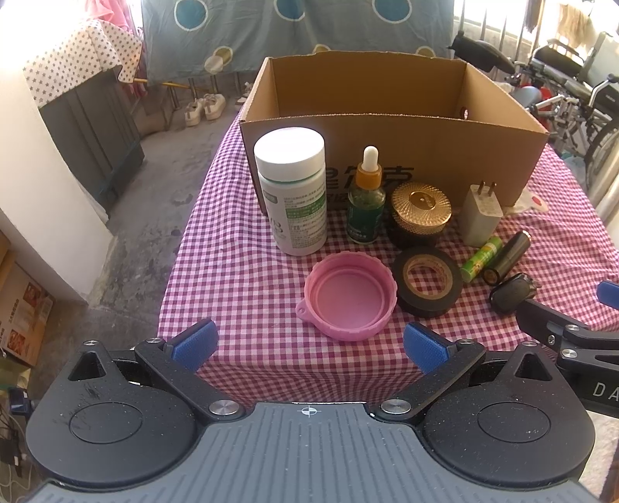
Prompt: I'm trying to tell which is farther from the camera, the tongs cap at column 350, row 296 or the surface at column 313, row 83.
Response: The surface at column 313, row 83.

Prompt: Depth estimate for the surface at column 128, row 197, please.
Response: Approx. 104.0 cm.

Prompt: how far away is the surface at column 465, row 347 from the camera in this shot
Response: Approx. 8.7 cm.

Prompt: What's the straight distance from the tongs cap at column 350, row 296 over to the surface at column 465, row 347?
Response: Approx. 14.6 cm.

